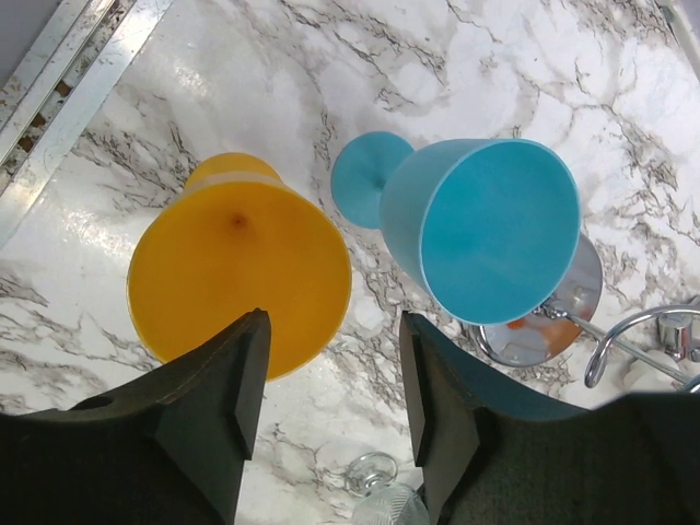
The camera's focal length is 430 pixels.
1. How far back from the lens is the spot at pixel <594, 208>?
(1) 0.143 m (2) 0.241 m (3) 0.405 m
3
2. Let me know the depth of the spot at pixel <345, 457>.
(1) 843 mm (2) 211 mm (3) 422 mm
3
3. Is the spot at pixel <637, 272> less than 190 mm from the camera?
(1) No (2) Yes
1
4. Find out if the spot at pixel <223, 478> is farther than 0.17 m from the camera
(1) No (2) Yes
1
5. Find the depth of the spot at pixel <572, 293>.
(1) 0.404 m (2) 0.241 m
1
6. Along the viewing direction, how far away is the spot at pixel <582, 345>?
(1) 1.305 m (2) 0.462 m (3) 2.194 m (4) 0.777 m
2
